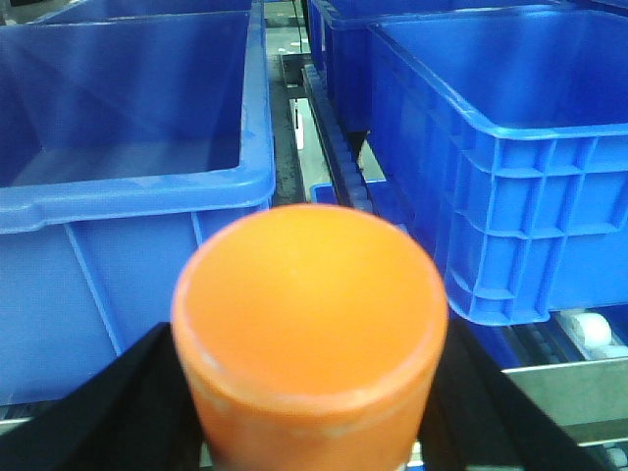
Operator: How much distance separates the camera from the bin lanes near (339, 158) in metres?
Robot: 0.633 meters
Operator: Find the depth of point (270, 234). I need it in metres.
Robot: 0.091 meters
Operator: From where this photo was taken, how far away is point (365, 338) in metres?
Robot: 0.074 meters
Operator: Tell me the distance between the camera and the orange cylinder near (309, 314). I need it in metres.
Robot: 0.077 meters
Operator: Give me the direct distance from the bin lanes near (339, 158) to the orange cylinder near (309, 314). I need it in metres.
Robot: 0.565 meters
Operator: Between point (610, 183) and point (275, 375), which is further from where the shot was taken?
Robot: point (610, 183)
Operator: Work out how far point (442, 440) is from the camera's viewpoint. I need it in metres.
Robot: 0.080 meters
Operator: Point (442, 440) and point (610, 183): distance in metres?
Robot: 0.295 meters
